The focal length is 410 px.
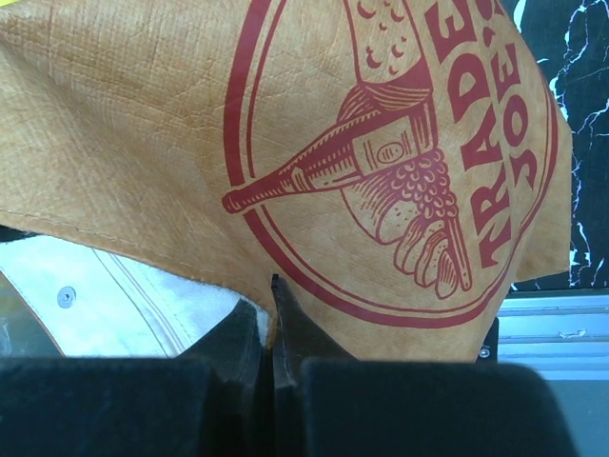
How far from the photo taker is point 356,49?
15.7 centimetres

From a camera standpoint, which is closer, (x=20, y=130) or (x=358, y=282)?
(x=20, y=130)

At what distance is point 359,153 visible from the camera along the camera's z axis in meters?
0.16

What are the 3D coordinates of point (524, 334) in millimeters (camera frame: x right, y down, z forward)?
(206, 100, 401)

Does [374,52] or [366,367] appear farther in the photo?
[374,52]

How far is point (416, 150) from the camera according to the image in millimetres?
169

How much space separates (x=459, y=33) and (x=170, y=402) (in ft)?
0.59

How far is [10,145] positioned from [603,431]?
1.795 ft

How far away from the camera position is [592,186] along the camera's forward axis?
0.35 metres

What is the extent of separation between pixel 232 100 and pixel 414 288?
0.10m

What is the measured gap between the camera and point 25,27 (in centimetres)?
12.0

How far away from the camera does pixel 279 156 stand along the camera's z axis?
156mm

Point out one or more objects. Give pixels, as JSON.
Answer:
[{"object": "cloth tote", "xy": [108, 143]}]

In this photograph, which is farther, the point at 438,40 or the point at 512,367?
the point at 438,40

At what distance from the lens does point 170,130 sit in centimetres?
14.1

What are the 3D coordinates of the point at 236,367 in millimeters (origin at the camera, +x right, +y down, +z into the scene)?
(-12, 25, 72)

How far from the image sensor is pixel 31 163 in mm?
104

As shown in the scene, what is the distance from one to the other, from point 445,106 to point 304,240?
0.258 feet
